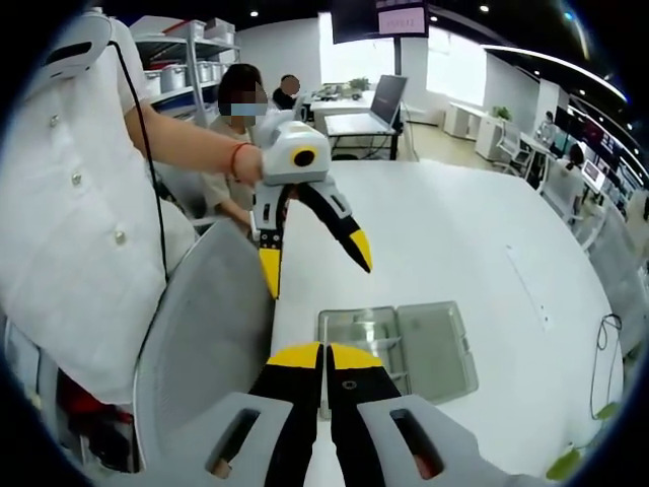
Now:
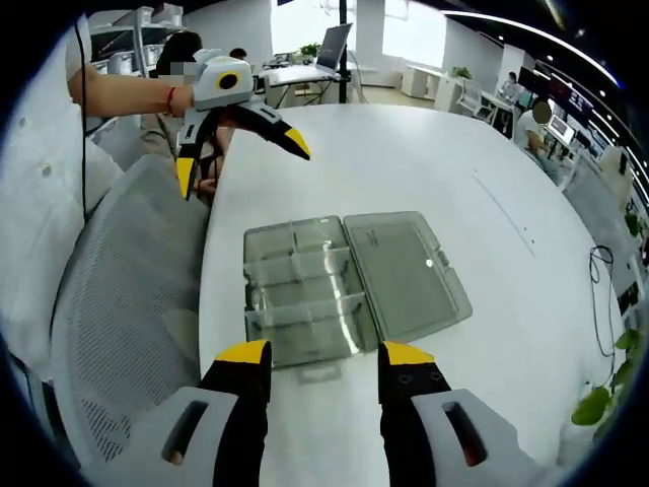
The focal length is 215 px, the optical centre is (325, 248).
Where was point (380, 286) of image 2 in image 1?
[416, 365]
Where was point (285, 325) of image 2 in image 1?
hidden
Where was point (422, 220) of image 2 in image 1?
[456, 310]
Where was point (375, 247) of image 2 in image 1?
[417, 331]
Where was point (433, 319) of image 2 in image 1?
[449, 390]
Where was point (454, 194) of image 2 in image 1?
[487, 275]
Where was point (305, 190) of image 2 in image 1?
hidden
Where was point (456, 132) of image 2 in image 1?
[497, 198]
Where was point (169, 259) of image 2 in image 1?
[242, 318]
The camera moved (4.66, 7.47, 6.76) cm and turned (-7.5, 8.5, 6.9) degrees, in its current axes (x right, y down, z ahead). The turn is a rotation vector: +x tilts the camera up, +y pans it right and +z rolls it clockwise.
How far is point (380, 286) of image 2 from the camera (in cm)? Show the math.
In image 1: (416, 365)
Lens distortion: too large to triangulate
Depth by eye ≈ 22.1 cm
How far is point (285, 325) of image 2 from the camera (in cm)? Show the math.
In image 1: hidden, so can't triangulate
Depth by eye ≈ 22.2 cm
